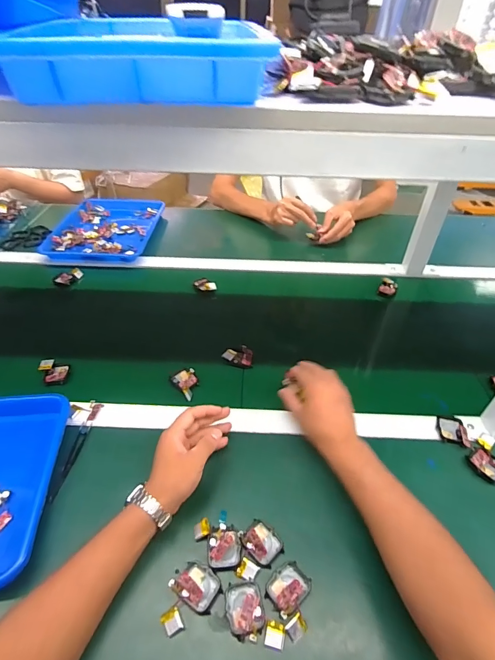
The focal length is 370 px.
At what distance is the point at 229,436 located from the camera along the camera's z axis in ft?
1.723

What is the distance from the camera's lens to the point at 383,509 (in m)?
0.392

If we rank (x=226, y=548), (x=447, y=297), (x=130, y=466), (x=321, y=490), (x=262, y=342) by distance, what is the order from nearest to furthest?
(x=226, y=548), (x=321, y=490), (x=130, y=466), (x=447, y=297), (x=262, y=342)

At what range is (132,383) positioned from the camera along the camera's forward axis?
2.034 feet

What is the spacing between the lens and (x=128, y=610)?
15.06 inches

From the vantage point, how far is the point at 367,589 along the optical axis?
39.9 cm

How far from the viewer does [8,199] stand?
101.1 cm

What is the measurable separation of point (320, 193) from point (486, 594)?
1039 mm

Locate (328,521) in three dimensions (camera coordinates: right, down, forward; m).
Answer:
(0.099, 0.232, 0.450)

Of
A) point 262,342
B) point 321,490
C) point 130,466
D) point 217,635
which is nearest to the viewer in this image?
point 217,635

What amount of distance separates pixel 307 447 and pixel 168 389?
249mm

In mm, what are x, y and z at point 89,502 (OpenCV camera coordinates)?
(-211, 230, 494)

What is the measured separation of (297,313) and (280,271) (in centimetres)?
44.6

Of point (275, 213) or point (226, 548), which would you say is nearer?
point (226, 548)

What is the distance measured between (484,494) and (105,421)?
20.68 inches

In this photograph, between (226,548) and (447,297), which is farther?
(447,297)

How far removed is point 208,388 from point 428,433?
34.3cm

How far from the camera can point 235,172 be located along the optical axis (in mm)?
356

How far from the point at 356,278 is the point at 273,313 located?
19.43 inches

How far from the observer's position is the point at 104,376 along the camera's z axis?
61.2 centimetres

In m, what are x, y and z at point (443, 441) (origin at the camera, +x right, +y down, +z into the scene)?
(0.285, 0.162, 0.541)

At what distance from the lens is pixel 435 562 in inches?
13.45
